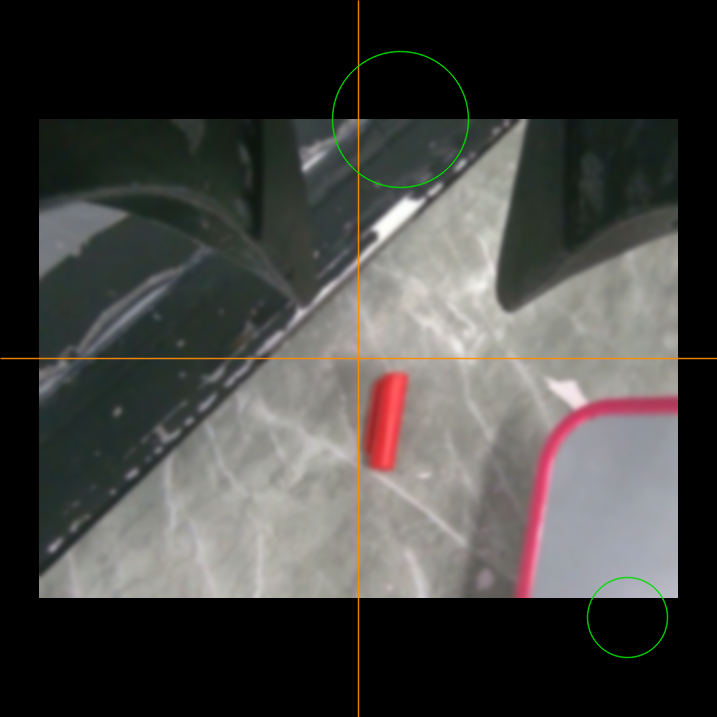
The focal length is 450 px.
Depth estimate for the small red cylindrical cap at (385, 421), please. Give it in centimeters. ~18.7 cm.
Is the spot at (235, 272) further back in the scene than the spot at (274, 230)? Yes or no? Yes.
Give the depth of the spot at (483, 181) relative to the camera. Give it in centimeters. ~23.4 cm.
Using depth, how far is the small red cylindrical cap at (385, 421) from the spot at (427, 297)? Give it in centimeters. ~6.7 cm.
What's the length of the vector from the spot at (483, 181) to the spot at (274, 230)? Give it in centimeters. ~17.6 cm.
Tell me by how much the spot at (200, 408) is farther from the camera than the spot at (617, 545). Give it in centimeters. ~8.0 cm.
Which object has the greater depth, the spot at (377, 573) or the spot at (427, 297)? The spot at (427, 297).
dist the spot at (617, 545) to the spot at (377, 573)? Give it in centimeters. ~9.1 cm.
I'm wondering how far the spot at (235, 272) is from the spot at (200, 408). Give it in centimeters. ~6.9 cm.
